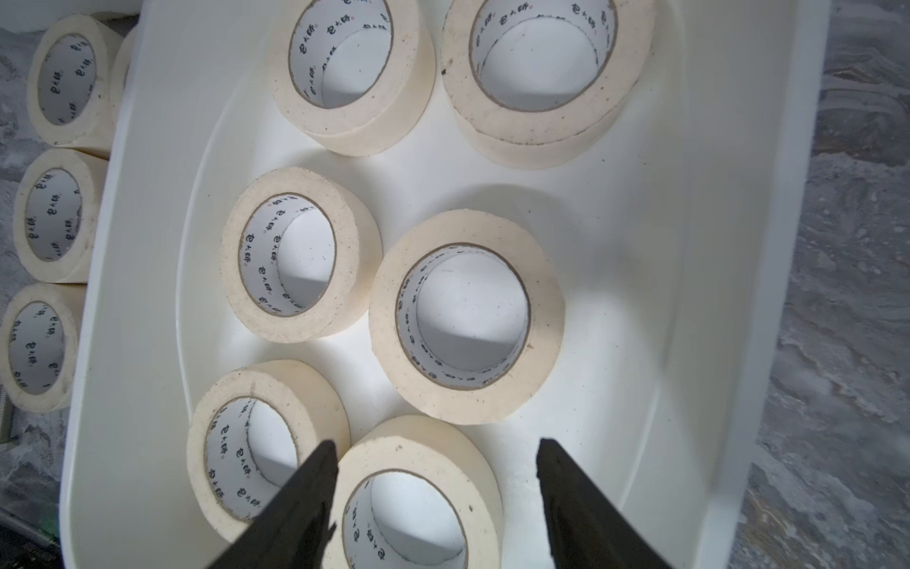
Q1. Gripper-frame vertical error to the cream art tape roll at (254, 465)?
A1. down: 15.6 centimeters

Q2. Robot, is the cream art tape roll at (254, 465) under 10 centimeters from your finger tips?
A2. no

